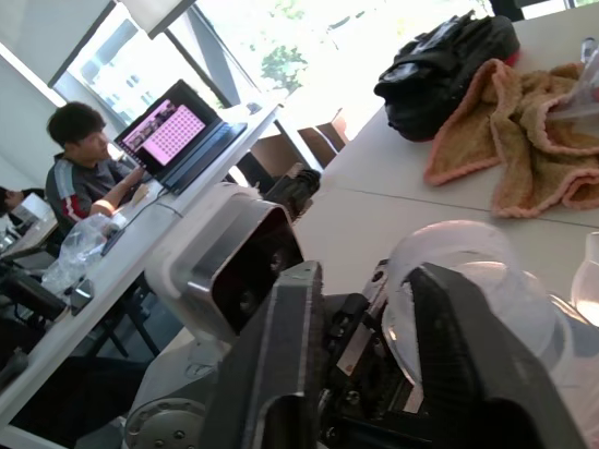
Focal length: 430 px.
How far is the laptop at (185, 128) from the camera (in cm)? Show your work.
Real size ≈ 33.2 cm
Opposite edges: (145, 169), (208, 106)
Size in pixels = √((208 - 145)² + (169 - 106)²) = 89 px
Depth = focal length × real size / size in pixels = 430 × 33.2 / 89 = 160.4 cm
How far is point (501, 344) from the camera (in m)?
0.068
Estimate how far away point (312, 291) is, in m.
0.084
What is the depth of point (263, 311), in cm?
7.7
